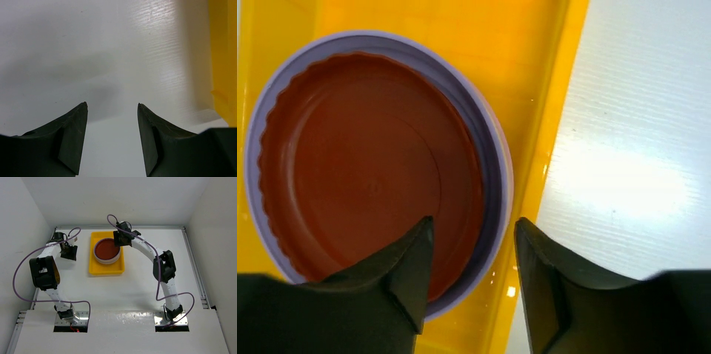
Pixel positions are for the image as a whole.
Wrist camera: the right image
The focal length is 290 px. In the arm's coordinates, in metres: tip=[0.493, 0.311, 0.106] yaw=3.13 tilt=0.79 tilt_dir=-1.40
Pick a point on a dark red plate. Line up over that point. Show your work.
Dark red plate: at (363, 154)
Spot straight below the gripper: (480, 215)
Error right in the picture ≈ -0.086 m
Error up in the picture ≈ 0.035 m
Picture right, in the arm's axes = (cos(yaw), sin(yaw)) = (cos(3.13), sin(3.13)) = (-1.000, 0.012)
Picture up, in the arm's axes = (-sin(yaw), cos(yaw)) = (-0.012, -1.000)
Move = error right × picture right + error up × picture up = -0.086 × (-1.000, 0.012) + 0.035 × (-0.012, -1.000) = (0.086, -0.036) m
Target = tip + move = (0.493, 0.311) + (0.086, -0.036) = (0.579, 0.275) m
Distance to move = √(0.086² + (-0.036)²) = 0.093 m
Lined up before the move (within 0.02 m)? 0.093 ≥ 0.02, so no
